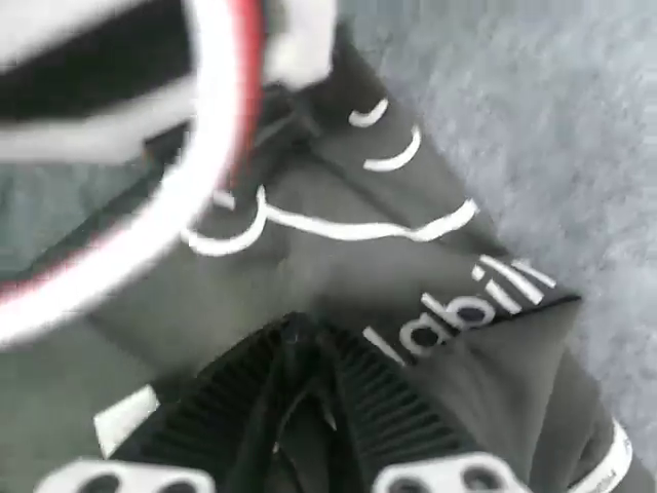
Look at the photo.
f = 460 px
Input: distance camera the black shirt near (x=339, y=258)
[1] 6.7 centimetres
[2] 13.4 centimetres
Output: [2]
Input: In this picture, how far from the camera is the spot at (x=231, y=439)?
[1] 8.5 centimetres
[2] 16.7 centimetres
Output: [1]
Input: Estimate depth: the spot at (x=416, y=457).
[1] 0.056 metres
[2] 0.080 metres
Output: [2]
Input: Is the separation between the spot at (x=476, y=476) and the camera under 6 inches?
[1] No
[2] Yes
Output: [2]
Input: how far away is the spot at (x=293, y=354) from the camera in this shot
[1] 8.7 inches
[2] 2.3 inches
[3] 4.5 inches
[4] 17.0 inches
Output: [3]
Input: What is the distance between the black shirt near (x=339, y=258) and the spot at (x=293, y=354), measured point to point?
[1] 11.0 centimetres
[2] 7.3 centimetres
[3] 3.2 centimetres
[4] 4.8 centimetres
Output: [3]
